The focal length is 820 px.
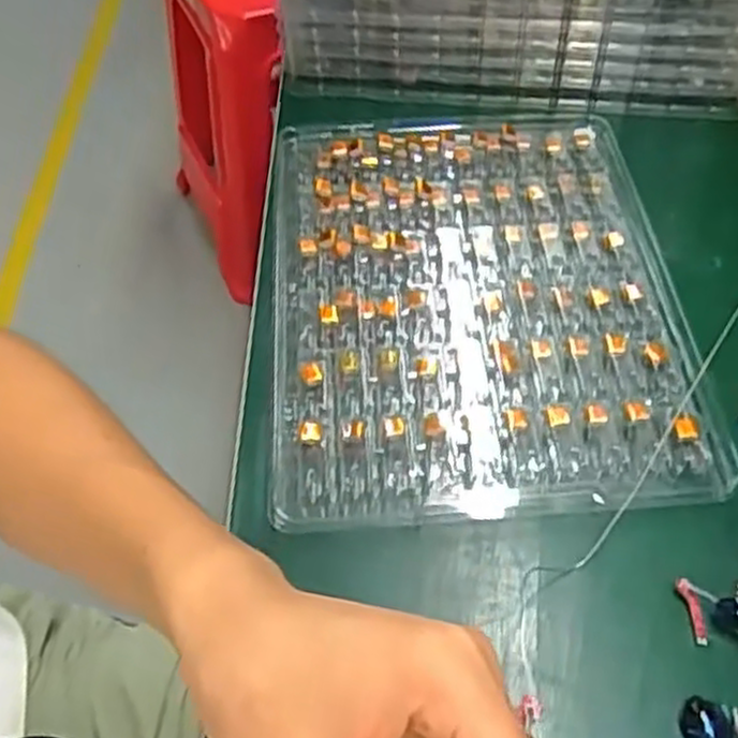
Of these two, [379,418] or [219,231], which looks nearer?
[379,418]

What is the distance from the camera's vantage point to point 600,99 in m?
0.52

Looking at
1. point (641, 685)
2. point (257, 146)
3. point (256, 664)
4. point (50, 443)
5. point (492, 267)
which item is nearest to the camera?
point (256, 664)

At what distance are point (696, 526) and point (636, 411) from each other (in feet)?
0.19

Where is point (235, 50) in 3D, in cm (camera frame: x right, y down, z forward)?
(-19.1, -45.7, 121.7)

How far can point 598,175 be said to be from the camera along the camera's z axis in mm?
463

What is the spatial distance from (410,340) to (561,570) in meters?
0.13

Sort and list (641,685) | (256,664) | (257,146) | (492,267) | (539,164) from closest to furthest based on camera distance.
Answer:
(256,664), (641,685), (492,267), (539,164), (257,146)

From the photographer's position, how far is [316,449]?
0.36 m

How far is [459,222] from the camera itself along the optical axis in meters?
0.45

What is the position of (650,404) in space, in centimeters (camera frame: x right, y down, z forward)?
(12.7, 1.6, 36.3)

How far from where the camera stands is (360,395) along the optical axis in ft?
1.23

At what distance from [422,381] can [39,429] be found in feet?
0.54

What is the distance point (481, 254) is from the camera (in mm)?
431

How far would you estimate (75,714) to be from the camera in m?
0.46

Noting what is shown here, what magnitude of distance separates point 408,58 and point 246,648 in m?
0.40

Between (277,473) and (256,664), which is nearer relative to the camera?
(256,664)

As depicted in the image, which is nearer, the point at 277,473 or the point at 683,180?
the point at 277,473

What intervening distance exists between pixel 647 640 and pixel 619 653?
1.3 centimetres

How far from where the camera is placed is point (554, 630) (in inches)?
12.23

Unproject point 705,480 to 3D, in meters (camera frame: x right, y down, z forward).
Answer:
(0.143, 0.047, 0.341)

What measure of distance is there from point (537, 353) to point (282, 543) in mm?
148

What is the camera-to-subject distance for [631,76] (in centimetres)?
51.0
